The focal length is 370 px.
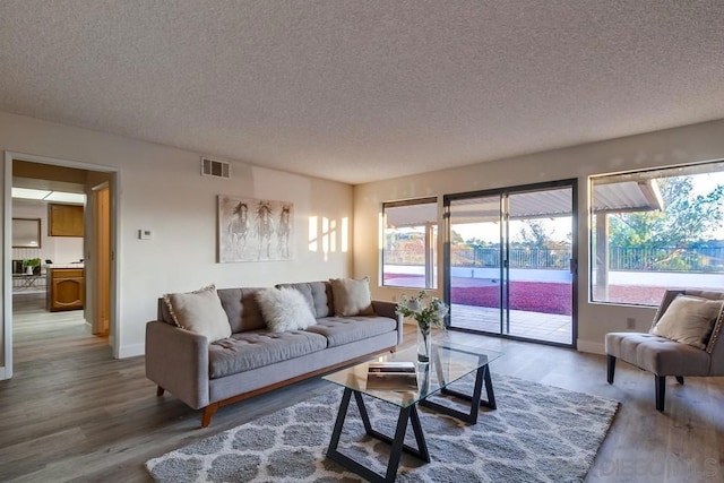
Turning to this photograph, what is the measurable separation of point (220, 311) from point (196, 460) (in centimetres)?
123

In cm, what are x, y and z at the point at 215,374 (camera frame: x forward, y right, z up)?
(252, -100, -91)

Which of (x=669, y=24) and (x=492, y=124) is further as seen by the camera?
(x=492, y=124)

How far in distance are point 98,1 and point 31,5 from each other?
37cm

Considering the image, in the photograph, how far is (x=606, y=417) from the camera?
2.60m

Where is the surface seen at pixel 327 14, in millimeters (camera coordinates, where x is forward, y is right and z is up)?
(2010, -188, 1238)

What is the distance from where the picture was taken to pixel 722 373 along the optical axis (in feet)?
9.07

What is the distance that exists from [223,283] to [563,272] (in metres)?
4.46

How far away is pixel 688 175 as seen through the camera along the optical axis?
12.9 ft

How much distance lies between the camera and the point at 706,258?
382 cm

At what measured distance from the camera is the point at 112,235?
4.18 m

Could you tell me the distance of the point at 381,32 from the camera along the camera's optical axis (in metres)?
2.17

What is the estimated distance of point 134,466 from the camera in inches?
79.8

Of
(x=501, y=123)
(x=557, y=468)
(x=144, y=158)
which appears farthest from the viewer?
(x=144, y=158)

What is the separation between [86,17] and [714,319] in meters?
4.73

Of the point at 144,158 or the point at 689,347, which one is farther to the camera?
the point at 144,158

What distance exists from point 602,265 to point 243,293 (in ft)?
13.5

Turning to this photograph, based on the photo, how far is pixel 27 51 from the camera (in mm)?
2367

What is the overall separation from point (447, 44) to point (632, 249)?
11.5 feet

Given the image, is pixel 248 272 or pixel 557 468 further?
pixel 248 272

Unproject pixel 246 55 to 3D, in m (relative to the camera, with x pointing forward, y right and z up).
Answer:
(2.43, -0.76, 1.22)

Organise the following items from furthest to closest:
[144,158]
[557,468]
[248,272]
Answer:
[248,272]
[144,158]
[557,468]

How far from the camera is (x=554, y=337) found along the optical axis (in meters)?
4.71
